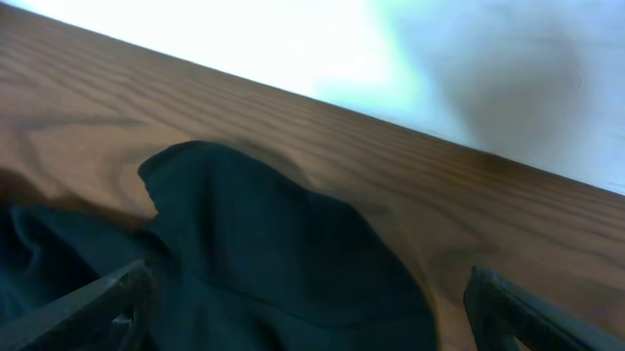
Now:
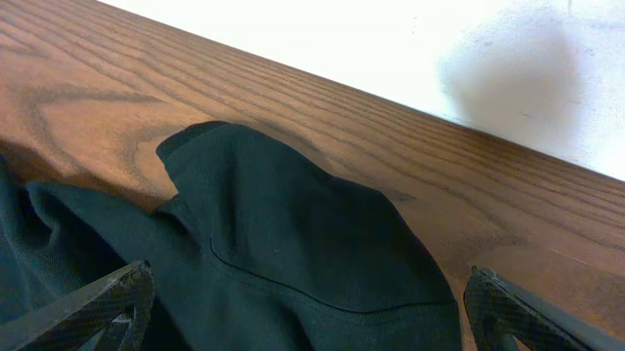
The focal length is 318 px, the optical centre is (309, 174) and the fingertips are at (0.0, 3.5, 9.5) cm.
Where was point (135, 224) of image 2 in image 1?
[116, 245]
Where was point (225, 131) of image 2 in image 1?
[204, 150]
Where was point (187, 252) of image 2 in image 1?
[166, 270]
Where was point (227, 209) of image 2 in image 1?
[205, 227]
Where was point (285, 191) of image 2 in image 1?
[262, 208]
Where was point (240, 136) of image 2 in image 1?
[218, 155]
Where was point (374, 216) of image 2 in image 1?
[348, 230]
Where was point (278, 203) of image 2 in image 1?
[255, 219]
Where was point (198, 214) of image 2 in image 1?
[178, 232]
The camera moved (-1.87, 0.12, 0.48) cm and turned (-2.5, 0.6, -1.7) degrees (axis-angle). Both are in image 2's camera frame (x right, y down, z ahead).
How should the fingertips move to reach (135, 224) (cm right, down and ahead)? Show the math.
In image 1: (116, 245)
Lens distortion: small
Without the rotation = (116, 245) rotated by (2.5, -0.6, 1.7) degrees = (111, 225)
Disparity in x = 111 - 135 = -24 px
Pixels from centre = 111 - 309 = -198 px
Depth = (focal length * move right - pixels from centre * move ahead) / disparity = (318 * (-1.87) - (-198) * 0.48) / (-24) = (-594.66 - (-95.04)) / (-24) = -499.62 / (-24) = 20.8 cm
Right of the camera = (x - centre x) * depth / focal length = (135 - 309) * 20.8 / 318 = -11.4 cm
Down from the camera = (y - centre y) * depth / focal length = (224 - 174) * 20.8 / 318 = 3.3 cm
Offset = (right, down, depth) - fingertips = (-11.4, 3.3, 20.8) - (0.0, 3.5, 9.5) = (-11.4, -0.2, 11.3) cm
Between the fingers? no
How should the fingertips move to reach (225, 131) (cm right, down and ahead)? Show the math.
In image 1: (204, 150)
Lens distortion: small
Without the rotation = (204, 150) rotated by (2.5, -0.6, 1.7) degrees = (201, 133)
Disparity in x = 201 - 225 = -24 px
Pixels from centre = 201 - 309 = -108 px
Depth = (focal length * move right - pixels from centre * move ahead) / disparity = (318 * (-1.87) - (-108) * 0.48) / (-24) = (-594.66 - (-51.84)) / (-24) = -542.82 / (-24) = 22.6 cm
Right of the camera = (x - centre x) * depth / focal length = (225 - 309) * 22.6 / 318 = -6.0 cm
Down from the camera = (y - centre y) * depth / focal length = (131 - 174) * 22.6 / 318 = -3.1 cm
Offset = (right, down, depth) - fingertips = (-6.0, -3.1, 22.6) - (0.0, 3.5, 9.5) = (-6.0, -6.6, 13.1) cm
Between the fingers? no
